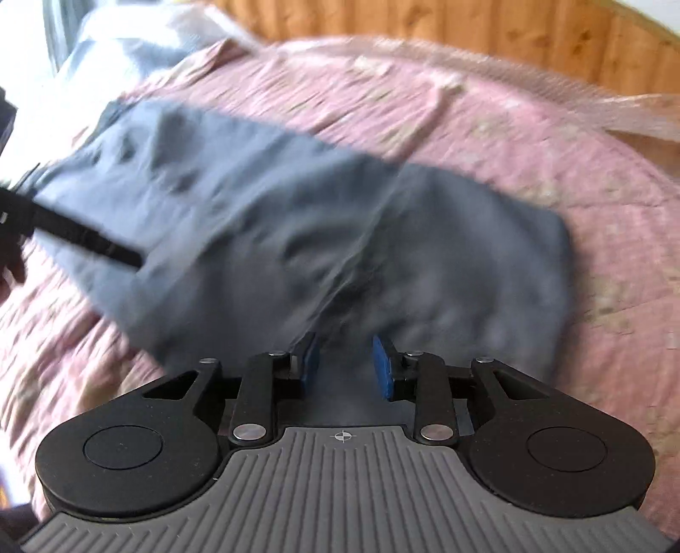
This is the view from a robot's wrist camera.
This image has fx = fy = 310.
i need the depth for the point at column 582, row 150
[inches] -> Somewhere near 12.1 in.
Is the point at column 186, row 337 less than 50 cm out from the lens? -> yes
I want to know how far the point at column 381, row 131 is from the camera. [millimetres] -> Maybe 338 mm.
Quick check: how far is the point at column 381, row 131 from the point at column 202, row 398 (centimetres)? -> The distance is about 33.6 cm.
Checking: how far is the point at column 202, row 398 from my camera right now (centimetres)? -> It's 6.7 cm away.
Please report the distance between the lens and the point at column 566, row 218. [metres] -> Maybe 0.243 m.
